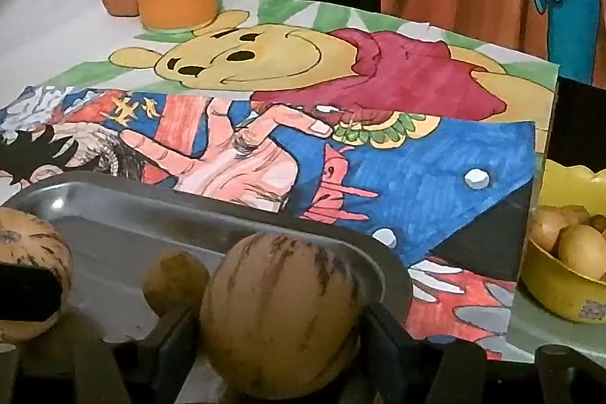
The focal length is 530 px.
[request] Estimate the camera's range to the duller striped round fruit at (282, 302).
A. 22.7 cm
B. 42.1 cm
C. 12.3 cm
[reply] C
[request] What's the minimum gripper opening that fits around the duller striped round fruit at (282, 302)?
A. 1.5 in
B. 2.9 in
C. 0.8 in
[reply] A
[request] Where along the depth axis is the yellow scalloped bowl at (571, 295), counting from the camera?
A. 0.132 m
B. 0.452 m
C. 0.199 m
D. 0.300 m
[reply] B
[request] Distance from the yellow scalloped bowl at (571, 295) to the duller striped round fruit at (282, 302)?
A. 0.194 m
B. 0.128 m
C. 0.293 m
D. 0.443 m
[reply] D
